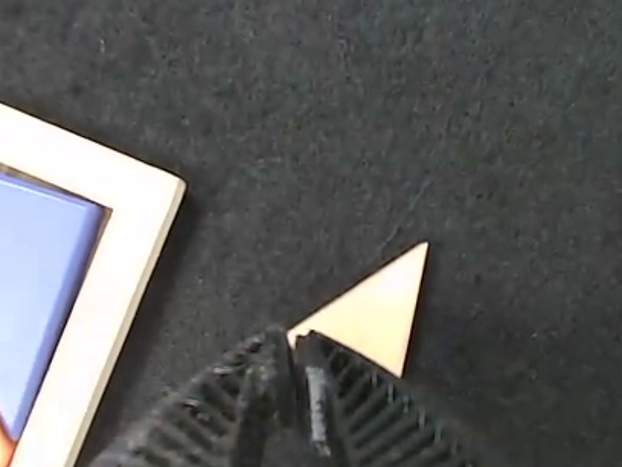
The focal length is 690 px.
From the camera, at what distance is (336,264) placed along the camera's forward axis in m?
0.15

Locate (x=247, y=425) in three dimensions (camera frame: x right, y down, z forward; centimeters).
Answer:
(-1.0, 3.0, 10.7)

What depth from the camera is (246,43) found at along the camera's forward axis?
151 mm

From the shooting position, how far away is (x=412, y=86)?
5.97 inches

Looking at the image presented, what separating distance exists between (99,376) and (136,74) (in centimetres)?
6.3

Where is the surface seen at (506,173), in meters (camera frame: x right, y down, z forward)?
(0.043, -0.013, 0.151)

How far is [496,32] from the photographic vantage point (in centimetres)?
15.3

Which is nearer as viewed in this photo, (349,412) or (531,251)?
(349,412)

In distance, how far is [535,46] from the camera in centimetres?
15.3

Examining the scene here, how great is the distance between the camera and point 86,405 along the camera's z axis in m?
0.14

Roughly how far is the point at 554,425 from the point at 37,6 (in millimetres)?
142

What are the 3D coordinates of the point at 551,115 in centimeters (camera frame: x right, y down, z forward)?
(5.3, -2.6, 15.2)

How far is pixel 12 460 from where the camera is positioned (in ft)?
0.47

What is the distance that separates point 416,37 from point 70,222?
0.272 ft

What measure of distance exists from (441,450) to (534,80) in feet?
0.30

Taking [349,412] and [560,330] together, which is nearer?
[349,412]

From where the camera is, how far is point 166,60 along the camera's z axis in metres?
0.15

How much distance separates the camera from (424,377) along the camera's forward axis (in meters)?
0.15

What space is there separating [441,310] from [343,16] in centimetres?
6.7

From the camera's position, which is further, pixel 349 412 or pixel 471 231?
pixel 471 231
